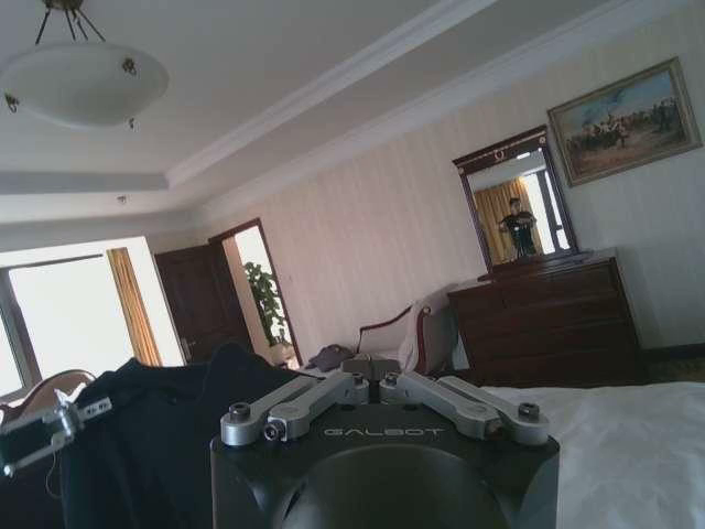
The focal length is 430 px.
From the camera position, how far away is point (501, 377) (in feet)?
10.546

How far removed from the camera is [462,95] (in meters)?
3.488

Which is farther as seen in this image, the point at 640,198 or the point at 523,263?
the point at 523,263

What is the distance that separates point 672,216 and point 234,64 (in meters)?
3.013

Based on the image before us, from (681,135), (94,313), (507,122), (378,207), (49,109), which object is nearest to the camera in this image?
(49,109)

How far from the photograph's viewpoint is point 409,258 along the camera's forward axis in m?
4.001

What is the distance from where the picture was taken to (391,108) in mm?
3705

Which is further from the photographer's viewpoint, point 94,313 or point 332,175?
point 94,313

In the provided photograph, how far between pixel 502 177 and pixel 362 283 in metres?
1.663

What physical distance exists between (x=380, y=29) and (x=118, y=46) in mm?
1641

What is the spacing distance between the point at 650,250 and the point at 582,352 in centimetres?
88.2

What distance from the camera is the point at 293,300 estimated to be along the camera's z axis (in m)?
4.852

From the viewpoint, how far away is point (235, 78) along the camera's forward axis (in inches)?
104.82

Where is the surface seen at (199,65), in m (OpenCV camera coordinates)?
(-0.828, -1.134, 2.401)

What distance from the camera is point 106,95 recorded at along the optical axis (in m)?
1.631

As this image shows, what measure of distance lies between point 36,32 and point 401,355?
3.008 metres

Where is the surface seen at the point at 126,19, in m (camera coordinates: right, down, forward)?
(-0.959, -1.076, 1.849)

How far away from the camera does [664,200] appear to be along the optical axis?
291.1 centimetres

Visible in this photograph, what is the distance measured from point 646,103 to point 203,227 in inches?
182.29

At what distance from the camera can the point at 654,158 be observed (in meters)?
2.891

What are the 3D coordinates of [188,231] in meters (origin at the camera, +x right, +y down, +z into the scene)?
(-1.962, -0.443, 5.323)

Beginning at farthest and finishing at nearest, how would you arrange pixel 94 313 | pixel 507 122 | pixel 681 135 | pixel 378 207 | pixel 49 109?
pixel 94 313 → pixel 378 207 → pixel 507 122 → pixel 681 135 → pixel 49 109

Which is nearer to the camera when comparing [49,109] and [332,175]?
[49,109]
